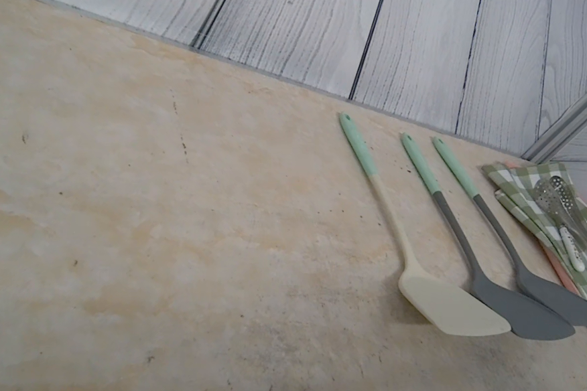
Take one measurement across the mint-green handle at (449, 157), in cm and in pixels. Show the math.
Real size ≈ 10.0 cm
Endpoints: (435, 137), (475, 195)
Size in pixels = sqrt((475 - 435)^2 + (195 - 137)^2) = 70 px
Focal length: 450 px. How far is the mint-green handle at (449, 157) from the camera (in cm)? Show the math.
Depth = focal length * real size / size in pixels = 450 * 10.0 / 70 = 64.3 cm
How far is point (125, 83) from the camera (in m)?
0.414
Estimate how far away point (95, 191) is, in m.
0.326
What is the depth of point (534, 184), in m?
0.725
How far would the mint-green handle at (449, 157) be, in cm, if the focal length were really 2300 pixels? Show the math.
Depth = focal length * real size / size in pixels = 2300 * 10.0 / 70 = 328.6 cm
